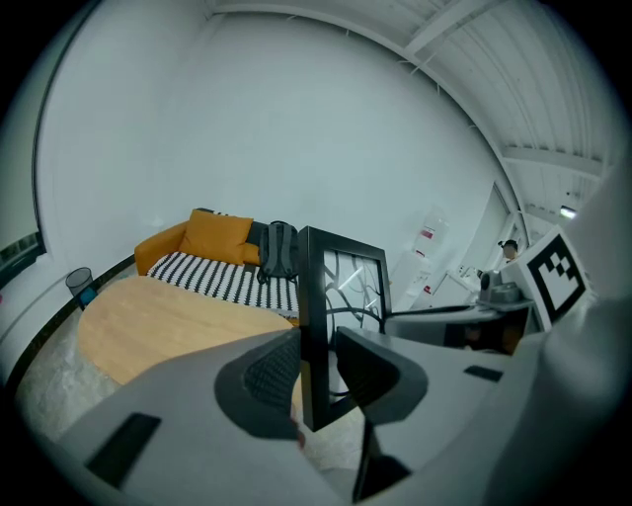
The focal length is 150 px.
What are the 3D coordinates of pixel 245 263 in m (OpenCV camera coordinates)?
(-0.552, 0.068, 1.080)

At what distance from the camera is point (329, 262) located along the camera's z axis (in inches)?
4.81

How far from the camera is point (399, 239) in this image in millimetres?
1508

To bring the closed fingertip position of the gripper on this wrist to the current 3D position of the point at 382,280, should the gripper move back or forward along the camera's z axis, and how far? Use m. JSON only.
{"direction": "forward", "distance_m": 0.038}

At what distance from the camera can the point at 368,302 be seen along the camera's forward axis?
13.7cm

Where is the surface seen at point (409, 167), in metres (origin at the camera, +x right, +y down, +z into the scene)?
(0.910, -0.861, 1.211)

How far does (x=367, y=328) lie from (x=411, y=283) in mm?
1625

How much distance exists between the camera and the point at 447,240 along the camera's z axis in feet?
5.307

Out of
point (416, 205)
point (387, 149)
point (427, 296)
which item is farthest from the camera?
point (427, 296)

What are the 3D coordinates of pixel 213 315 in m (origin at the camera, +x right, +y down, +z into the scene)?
(-0.440, 0.261, 0.534)

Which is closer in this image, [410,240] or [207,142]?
[207,142]

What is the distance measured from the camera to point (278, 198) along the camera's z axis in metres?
1.183

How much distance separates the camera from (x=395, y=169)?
1.210 m

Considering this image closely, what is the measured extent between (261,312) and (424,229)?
1.688 metres

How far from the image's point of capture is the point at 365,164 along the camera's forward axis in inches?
46.03

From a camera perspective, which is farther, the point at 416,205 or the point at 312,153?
the point at 416,205

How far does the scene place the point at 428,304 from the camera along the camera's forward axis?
1.814 metres

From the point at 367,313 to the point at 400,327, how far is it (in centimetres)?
3.3

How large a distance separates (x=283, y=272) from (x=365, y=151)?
1.234m

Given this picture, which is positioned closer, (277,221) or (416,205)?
(277,221)

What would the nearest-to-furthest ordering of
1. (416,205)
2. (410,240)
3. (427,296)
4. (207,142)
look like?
(207,142)
(416,205)
(410,240)
(427,296)

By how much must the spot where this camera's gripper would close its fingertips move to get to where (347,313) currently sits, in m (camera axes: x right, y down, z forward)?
(0.018, -0.002, 0.013)

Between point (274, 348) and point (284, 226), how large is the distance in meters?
1.183

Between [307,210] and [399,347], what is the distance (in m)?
1.278

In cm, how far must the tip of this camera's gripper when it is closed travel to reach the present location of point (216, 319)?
63.3

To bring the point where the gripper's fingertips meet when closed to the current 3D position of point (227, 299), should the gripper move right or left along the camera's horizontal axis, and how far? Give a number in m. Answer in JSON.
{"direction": "left", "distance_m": 0.505}

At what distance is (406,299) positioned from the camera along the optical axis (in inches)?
59.54
